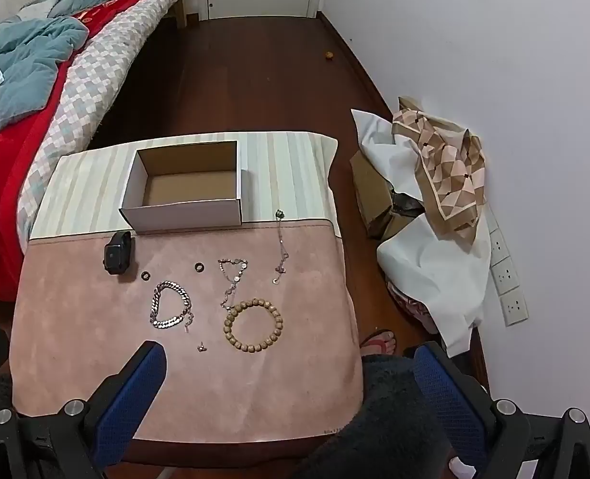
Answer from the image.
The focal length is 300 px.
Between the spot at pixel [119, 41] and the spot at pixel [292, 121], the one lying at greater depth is the spot at pixel [292, 121].
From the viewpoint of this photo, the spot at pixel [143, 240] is 42.7 centimetres away.
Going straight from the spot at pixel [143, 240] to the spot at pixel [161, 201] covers 7.7 centimetres.
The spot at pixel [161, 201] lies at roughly 46.1 centimetres from the camera.
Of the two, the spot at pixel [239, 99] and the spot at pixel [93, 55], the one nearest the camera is the spot at pixel [93, 55].
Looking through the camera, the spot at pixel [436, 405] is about 8.4 centimetres away.
